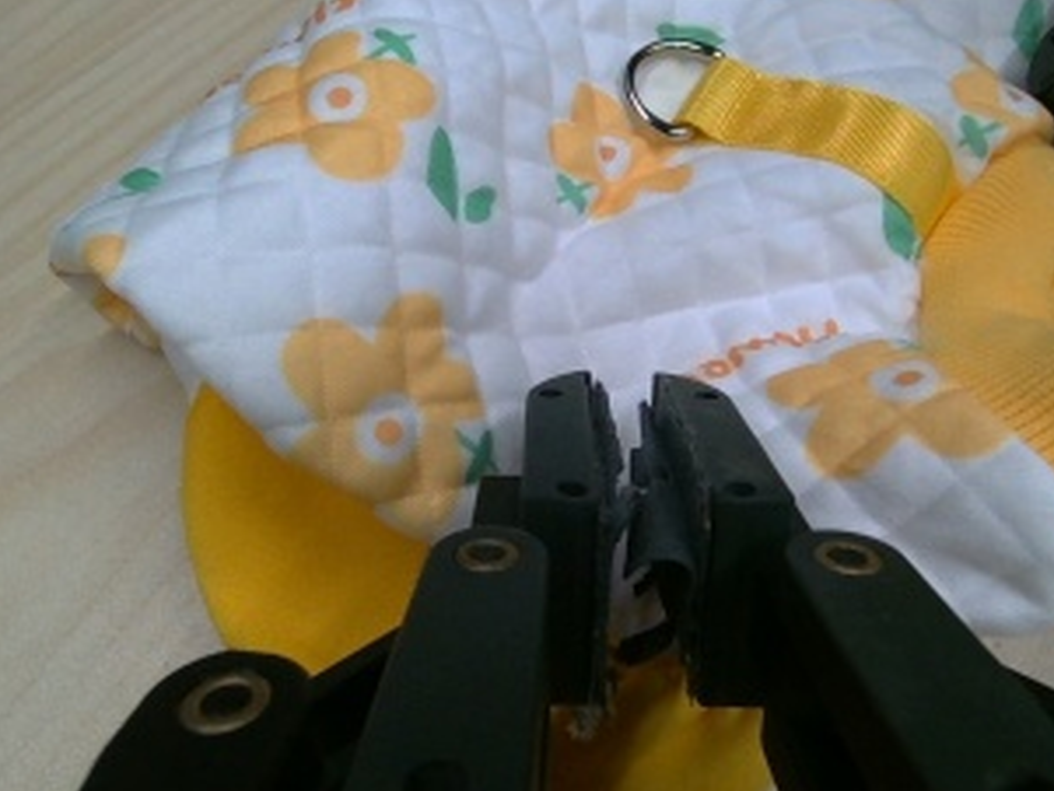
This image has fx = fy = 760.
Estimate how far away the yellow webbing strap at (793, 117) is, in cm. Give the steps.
Physical size ≈ 4.9 cm
Endpoints: (703, 79), (957, 188)
Size in pixels = √((957 - 703)² + (188 - 79)²) = 276 px
Depth = focal length × physical size / size in pixels = 760 × 4.9 / 276 = 13.5 cm
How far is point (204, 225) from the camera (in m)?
0.091
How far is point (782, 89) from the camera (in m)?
0.131
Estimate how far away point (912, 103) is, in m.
0.136
